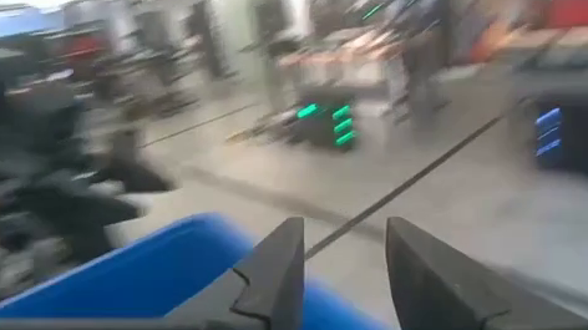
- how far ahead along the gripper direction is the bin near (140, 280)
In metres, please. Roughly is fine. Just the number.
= 0.28
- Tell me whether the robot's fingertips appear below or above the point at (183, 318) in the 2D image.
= above
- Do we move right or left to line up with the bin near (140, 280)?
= left
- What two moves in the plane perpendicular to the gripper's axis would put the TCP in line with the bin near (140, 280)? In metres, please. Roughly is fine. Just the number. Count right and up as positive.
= [-0.20, -0.22]
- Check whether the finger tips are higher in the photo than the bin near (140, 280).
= yes
